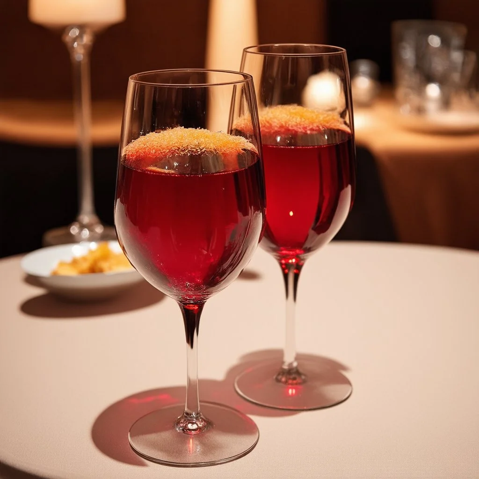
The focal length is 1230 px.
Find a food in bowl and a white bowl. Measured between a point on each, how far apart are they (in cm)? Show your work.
Food in bowl: at (94, 262), depth ≈ 92.8 cm
White bowl: at (77, 282), depth ≈ 87.5 cm
Offset across the image ≈ 1.4 cm
Depth offset = 92.8 − 87.5 = 5.3 cm
Straight-line distance = √(offset across the image² + depth offset²) = √(1.4² + 5.3²) = 5.5 cm
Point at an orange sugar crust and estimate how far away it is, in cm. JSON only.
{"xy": [183, 144], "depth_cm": 66.9}
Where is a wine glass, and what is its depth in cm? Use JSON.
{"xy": [189, 230], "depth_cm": 66.6}
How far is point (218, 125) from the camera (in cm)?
67.7
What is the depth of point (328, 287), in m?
0.934
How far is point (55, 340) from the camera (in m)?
0.826
